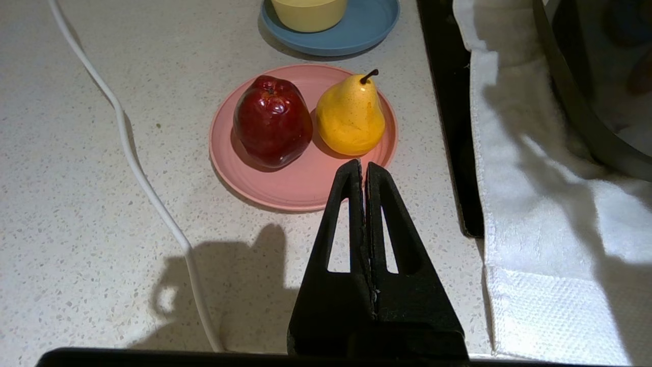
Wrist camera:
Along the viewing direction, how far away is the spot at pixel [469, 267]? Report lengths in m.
Looks like 0.305 meters.
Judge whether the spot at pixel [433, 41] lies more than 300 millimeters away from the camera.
Yes.
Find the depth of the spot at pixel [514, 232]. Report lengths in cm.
I'd say 31.3 centimeters.
